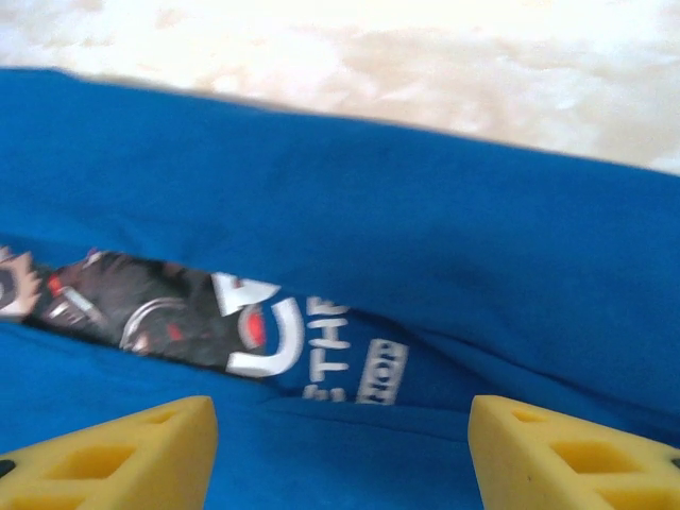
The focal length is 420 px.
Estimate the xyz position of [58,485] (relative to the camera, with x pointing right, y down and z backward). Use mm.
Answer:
(-39, 32, -58)

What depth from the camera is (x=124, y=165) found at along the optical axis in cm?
18.7

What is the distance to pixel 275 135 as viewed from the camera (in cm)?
18.6

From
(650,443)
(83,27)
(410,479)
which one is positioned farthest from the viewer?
(83,27)

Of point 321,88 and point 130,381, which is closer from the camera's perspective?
point 130,381

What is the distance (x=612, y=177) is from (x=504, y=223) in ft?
0.156

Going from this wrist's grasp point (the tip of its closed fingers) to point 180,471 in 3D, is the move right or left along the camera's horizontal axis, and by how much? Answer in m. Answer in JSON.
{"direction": "left", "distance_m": 0.029}

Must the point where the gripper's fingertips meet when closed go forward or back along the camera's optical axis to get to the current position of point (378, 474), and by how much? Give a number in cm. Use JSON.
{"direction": "forward", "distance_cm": 4.8}

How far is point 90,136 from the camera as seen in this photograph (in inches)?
7.73

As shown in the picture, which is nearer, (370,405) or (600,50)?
(370,405)

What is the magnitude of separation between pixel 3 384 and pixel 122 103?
135 millimetres

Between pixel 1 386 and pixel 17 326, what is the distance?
0.078 ft

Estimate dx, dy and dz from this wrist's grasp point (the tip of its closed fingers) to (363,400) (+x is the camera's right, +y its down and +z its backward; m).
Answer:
(0.008, 0.015, -0.057)

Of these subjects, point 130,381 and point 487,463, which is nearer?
point 487,463

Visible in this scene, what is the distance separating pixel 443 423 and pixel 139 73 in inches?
8.54

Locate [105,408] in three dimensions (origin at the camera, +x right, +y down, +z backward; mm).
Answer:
(-90, 57, -159)

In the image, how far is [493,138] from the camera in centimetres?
17.9

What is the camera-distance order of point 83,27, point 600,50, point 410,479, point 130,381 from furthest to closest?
point 83,27, point 600,50, point 130,381, point 410,479

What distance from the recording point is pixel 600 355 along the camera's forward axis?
0.476ft

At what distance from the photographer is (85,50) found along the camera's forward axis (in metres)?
0.223

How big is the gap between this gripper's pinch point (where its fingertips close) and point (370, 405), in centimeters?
5.7

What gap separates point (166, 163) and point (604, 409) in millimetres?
196

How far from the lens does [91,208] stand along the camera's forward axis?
0.185 metres

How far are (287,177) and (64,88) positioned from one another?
0.132 m

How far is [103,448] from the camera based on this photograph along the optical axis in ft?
0.230

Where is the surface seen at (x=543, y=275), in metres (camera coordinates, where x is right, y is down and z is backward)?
(0.076, 0.006, -0.155)

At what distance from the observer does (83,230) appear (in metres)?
0.185
